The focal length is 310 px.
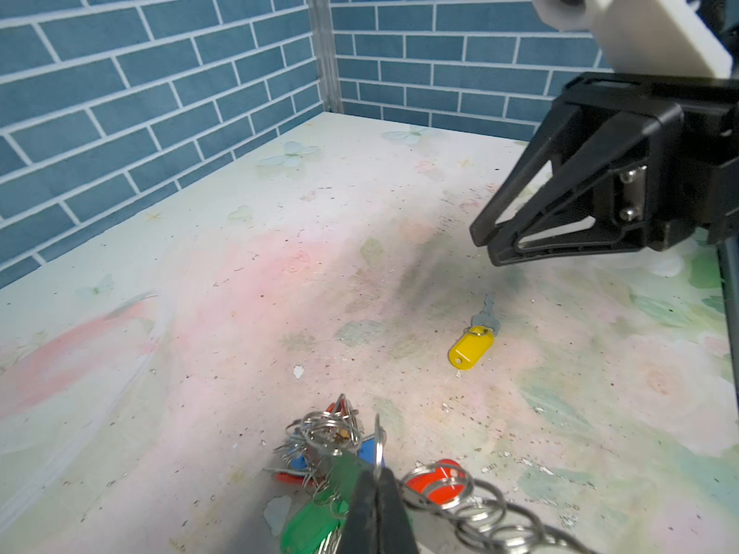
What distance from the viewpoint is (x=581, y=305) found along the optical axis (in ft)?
0.961

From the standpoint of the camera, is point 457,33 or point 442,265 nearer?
point 442,265

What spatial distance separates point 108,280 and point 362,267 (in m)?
0.312

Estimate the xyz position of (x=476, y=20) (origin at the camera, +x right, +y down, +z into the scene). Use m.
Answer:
(0.185, -0.408, 0.567)

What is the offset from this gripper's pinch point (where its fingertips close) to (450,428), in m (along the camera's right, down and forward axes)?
(0.060, 0.047, 0.133)

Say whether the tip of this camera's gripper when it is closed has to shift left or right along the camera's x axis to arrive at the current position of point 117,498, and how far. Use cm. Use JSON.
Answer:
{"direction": "left", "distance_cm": 17.7}

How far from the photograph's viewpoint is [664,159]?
0.427 ft

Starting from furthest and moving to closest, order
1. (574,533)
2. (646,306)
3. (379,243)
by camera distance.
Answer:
(379,243) > (646,306) > (574,533)

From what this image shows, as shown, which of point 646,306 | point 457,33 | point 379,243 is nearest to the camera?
point 646,306

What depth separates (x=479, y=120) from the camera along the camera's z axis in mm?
647

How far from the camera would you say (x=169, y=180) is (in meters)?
0.549

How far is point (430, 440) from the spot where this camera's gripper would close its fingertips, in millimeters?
145

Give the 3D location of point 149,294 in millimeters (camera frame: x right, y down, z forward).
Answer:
(-252, 20, 360)

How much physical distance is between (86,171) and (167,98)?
0.160 metres

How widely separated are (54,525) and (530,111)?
77.5 centimetres

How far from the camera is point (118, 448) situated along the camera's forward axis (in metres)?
0.234

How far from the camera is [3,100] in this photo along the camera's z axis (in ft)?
1.238

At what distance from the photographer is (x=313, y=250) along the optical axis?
1.282 feet

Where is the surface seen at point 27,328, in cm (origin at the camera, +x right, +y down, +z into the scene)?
(-36.9, 5.2, 33.7)

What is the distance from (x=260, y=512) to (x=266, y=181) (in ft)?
1.503

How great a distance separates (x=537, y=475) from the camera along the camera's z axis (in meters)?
0.195

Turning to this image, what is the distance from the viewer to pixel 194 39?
1.737ft

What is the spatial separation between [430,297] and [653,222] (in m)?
0.192

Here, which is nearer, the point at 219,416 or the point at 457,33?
the point at 219,416

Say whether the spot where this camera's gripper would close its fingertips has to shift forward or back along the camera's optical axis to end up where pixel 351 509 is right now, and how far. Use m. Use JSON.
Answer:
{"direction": "back", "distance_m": 0.017}

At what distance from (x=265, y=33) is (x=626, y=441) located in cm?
78.1

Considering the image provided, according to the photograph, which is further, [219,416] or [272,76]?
[272,76]
